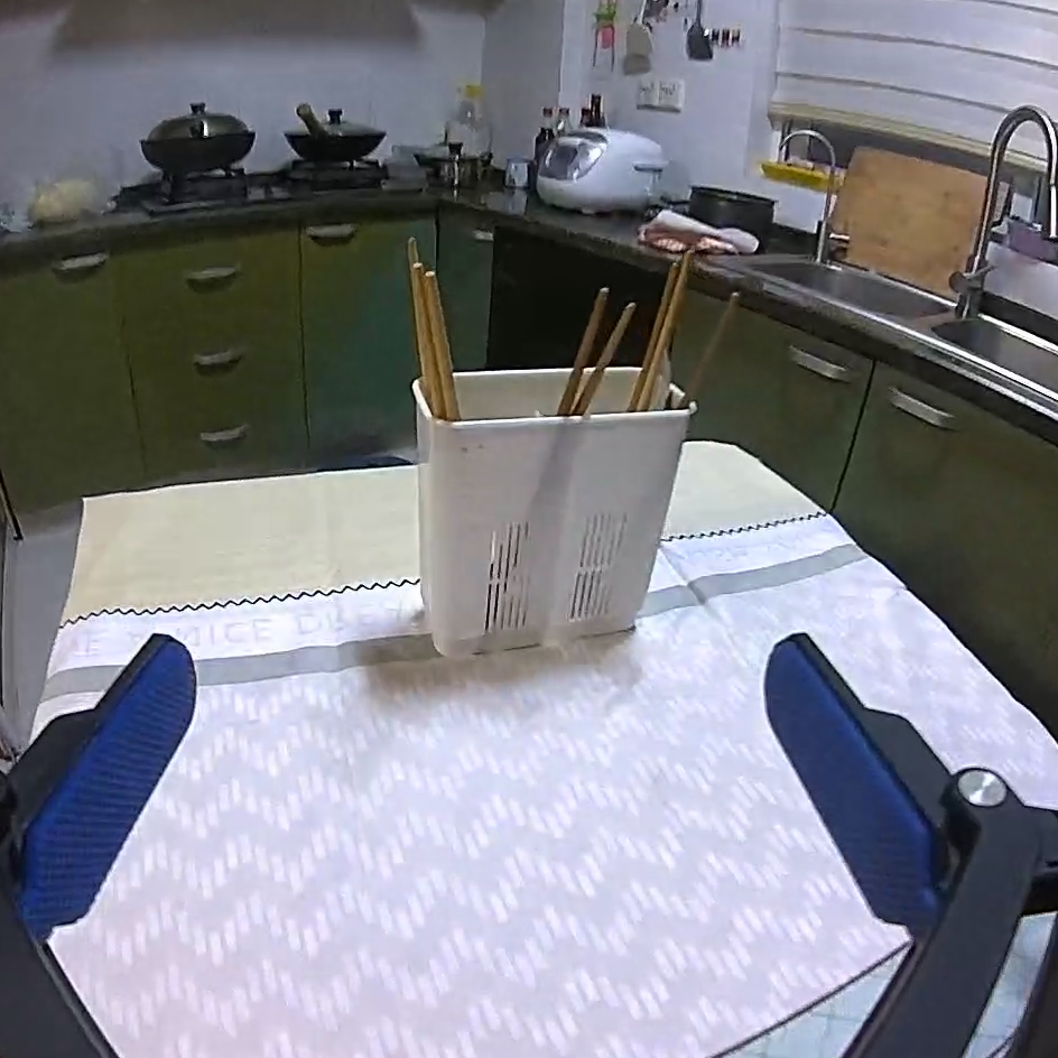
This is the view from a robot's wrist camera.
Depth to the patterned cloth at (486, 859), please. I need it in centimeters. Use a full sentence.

In this image, the depth of the patterned cloth at (486, 859) is roughly 28.0cm.

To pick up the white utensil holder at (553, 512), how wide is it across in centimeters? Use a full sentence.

For the white utensil holder at (553, 512), the width is 13.8cm.

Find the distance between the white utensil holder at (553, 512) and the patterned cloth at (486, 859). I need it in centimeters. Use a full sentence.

From the white utensil holder at (553, 512) to the patterned cloth at (486, 859) it is 18.0cm.

